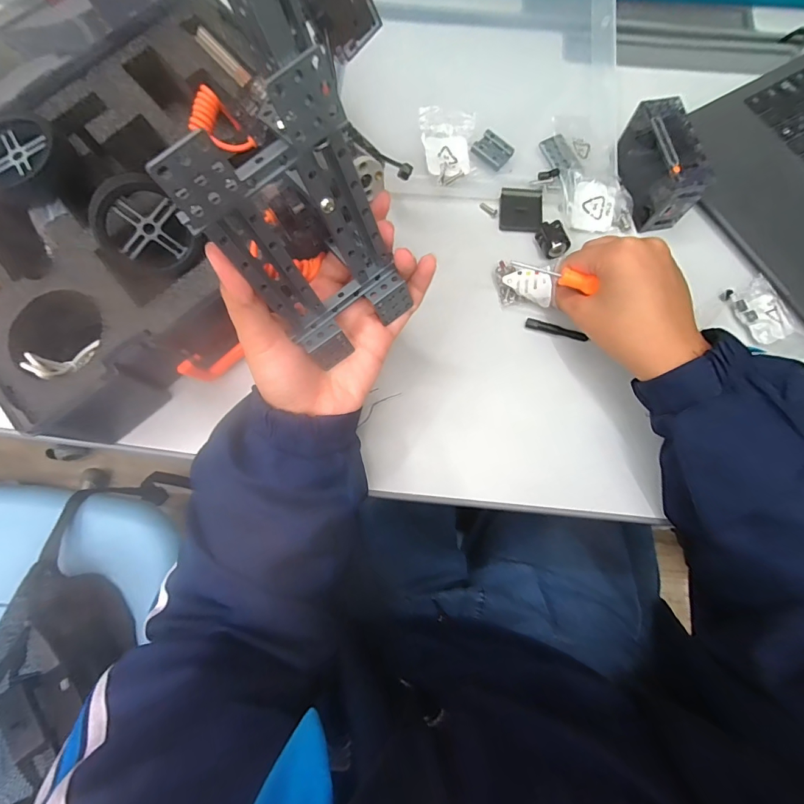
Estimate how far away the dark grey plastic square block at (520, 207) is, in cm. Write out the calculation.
Opposite edges: (520, 188), (520, 232)
Physical span ≈ 4.0 cm
Span in the image = 232 - 188 = 44 px
Focal length ≈ 410 px
Depth = focal length * physical span / span in the image = 410 * 4.0 / 44 = 37.3 cm
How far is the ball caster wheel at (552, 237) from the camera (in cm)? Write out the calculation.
Opposite edges: (543, 222), (560, 257)
Physical span ≈ 3.4 cm
Span in the image = sqrt((560 - 543)^2 + (257 - 222)^2) = 39 px
Depth = focal length * physical span / span in the image = 410 * 3.4 / 39 = 35.7 cm
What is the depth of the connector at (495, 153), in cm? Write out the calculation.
Opposite edges: (476, 140), (506, 164)
Physical span ≈ 3.5 cm
Span in the image = sqrt((506 - 476)^2 + (164 - 140)^2) = 38 px
Depth = focal length * physical span / span in the image = 410 * 3.5 / 38 = 37.8 cm
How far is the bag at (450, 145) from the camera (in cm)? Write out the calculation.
Opposite edges: (445, 109), (445, 184)
Physical span ≈ 6.9 cm
Span in the image = 184 - 109 = 75 px
Depth = focal length * physical span / span in the image = 410 * 6.9 / 75 = 37.7 cm
